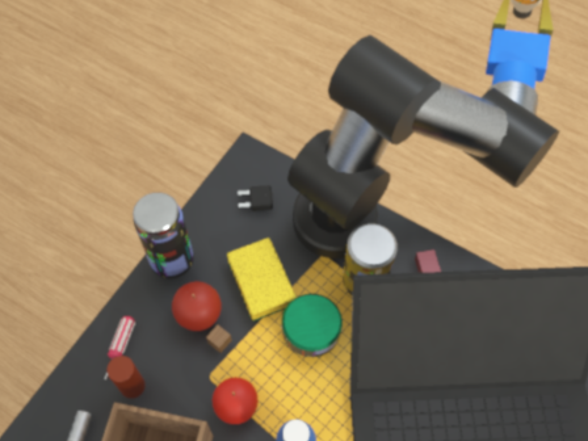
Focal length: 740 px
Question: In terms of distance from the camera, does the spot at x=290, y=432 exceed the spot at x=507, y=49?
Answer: no

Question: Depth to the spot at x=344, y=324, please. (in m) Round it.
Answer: 1.06 meters

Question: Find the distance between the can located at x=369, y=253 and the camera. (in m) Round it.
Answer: 0.97 meters

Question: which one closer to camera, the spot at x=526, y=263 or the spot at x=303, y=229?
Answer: the spot at x=303, y=229

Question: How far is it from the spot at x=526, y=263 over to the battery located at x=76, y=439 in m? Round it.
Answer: 1.42 meters

